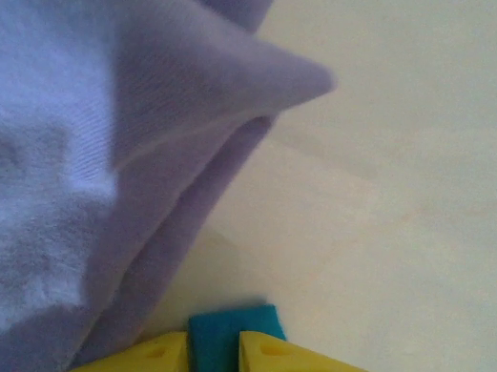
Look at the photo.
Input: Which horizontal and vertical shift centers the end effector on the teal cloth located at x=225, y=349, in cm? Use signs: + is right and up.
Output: [0.3, 0.4]
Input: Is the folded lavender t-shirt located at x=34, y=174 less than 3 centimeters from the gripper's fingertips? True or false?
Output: False.
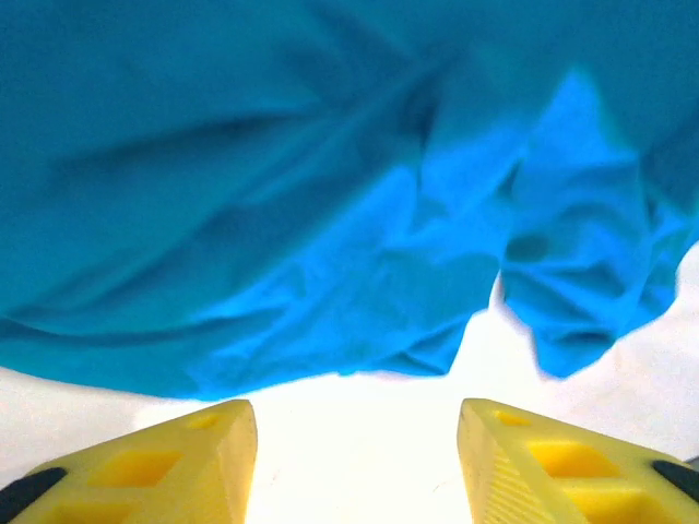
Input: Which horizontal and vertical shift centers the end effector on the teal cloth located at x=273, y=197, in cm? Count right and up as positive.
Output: [-3.0, 2.5]
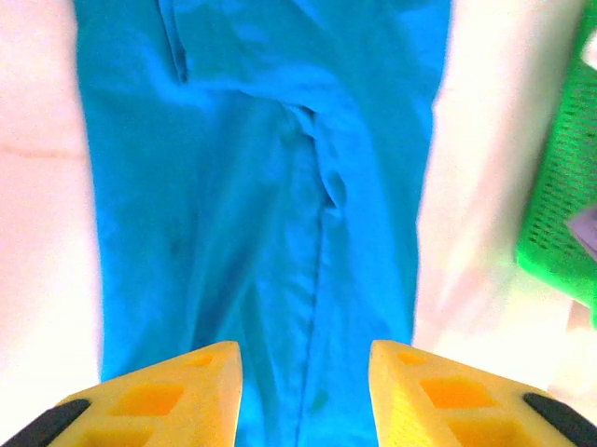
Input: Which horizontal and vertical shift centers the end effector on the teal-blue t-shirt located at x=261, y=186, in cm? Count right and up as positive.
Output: [-2.3, 0.3]
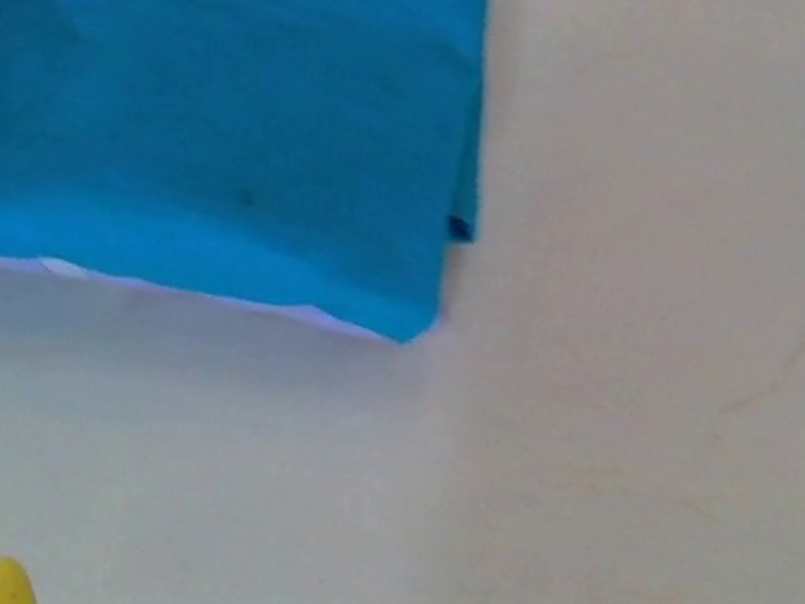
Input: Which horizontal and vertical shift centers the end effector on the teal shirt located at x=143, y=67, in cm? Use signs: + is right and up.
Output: [-8.6, 2.9]
